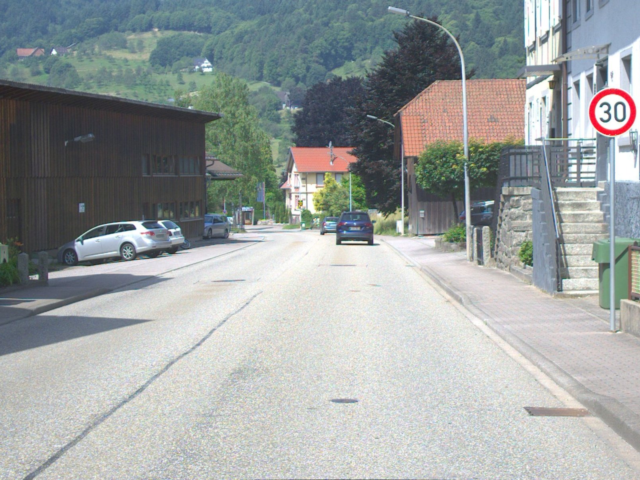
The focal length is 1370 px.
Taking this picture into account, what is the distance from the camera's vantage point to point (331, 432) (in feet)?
31.6

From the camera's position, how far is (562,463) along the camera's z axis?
8.57m

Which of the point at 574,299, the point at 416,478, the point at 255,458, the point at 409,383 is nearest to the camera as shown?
the point at 416,478

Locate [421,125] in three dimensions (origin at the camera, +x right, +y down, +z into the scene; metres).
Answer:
(5.76, -6.50, 77.88)

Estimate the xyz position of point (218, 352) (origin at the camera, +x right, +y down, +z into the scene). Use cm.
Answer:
(-110, 121, 1486)

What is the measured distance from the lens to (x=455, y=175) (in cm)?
4838

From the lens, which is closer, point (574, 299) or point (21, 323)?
point (21, 323)

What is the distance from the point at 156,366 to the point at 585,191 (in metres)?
13.7

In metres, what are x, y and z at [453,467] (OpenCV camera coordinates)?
(0.81, 1.38, 8.36)

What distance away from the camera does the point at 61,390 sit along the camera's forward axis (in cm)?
1183

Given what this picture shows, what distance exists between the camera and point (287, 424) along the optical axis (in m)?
9.94

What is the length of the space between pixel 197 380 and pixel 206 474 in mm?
4404

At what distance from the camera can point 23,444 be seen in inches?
357

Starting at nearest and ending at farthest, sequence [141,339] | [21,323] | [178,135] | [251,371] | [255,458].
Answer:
[255,458], [251,371], [141,339], [21,323], [178,135]

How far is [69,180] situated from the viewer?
57209 mm

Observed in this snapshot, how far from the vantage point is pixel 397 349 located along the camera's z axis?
50.8 feet

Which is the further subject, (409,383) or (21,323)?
(21,323)

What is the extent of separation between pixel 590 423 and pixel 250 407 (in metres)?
2.63

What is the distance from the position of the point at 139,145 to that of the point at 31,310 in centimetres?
4360

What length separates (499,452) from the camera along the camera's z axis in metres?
8.97

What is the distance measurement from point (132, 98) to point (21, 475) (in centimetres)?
5443

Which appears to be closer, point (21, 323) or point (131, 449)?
point (131, 449)

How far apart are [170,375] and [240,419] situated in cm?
263
